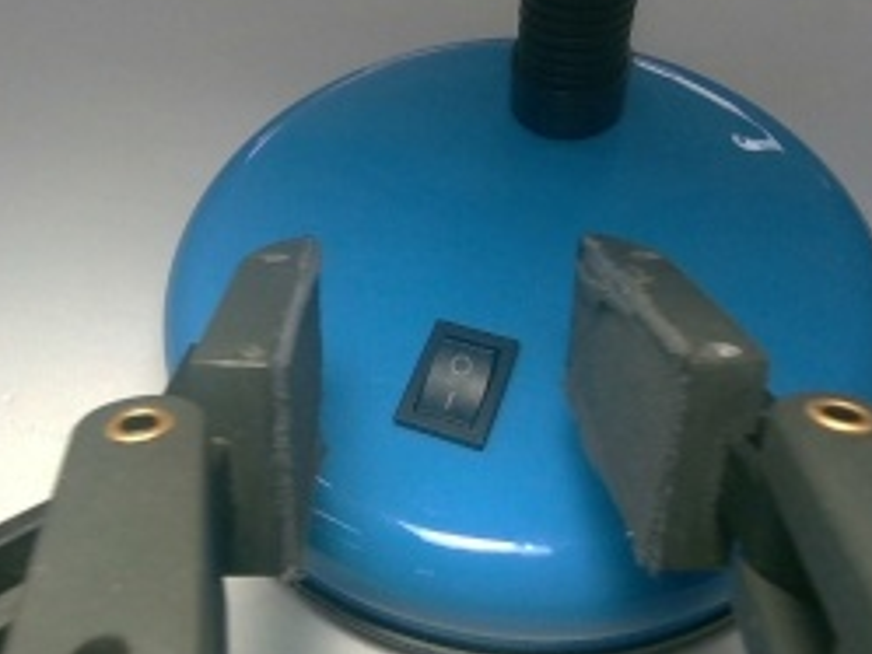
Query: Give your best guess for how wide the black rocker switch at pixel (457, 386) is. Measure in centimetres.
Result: Approx. 1.4 centimetres
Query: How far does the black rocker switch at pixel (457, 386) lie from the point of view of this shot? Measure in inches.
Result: Approx. 4.9 inches
